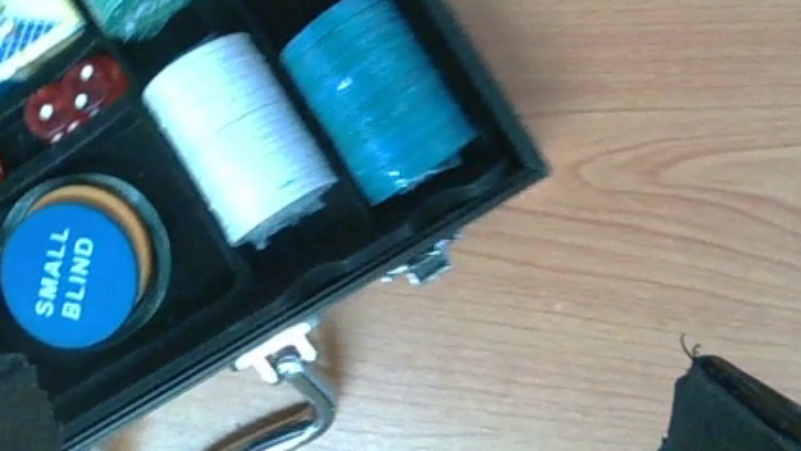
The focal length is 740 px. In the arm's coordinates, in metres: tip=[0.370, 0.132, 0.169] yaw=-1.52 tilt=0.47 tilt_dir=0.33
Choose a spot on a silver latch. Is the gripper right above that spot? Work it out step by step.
Silver latch: at (432, 265)
Going straight down, the gripper lands at: (416, 246)
Gap right in the picture ≈ 0.005 m
Gap up in the picture ≈ -0.006 m
Picture right, in the arm's axes = (cos(yaw), sin(yaw)) = (cos(-1.52), sin(-1.52)) = (0.051, -0.999)
Picture up, in the arm's axes = (-sin(yaw), cos(yaw)) = (0.999, 0.051)
Move = gap right × picture right + gap up × picture up = 0.005 × (0.051, -0.999) + (-0.006) × (0.999, 0.051) = (-0.006, -0.005) m
New position = tip + move = (0.370, 0.132) + (-0.006, -0.005) = (0.364, 0.127) m
Length of the move = √((-0.006)² + (-0.005)²) = 0.008 m
Lined up (within 0.02 m)? 0.008 < 0.02, so yes
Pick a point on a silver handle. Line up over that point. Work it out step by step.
Silver handle: at (253, 450)
Going straight down, the gripper lands at: (416, 246)
Gap right in the picture ≈ -0.057 m
Gap up in the picture ≈ -0.076 m
Picture right, in the arm's axes = (cos(yaw), sin(yaw)) = (cos(-1.52), sin(-1.52)) = (0.051, -0.999)
Picture up, in the arm's axes = (-sin(yaw), cos(yaw)) = (0.999, 0.051)
Move = gap right × picture right + gap up × picture up = -0.057 × (0.051, -0.999) + (-0.076) × (0.999, 0.051) = (-0.079, 0.053) m
New position = tip + move = (0.370, 0.132) + (-0.079, 0.053) = (0.291, 0.185) m
Length of the move = √((-0.079)² + 0.053²) = 0.095 m
Lined up already (within 0.02 m)? 0.095 ≥ 0.02, so no
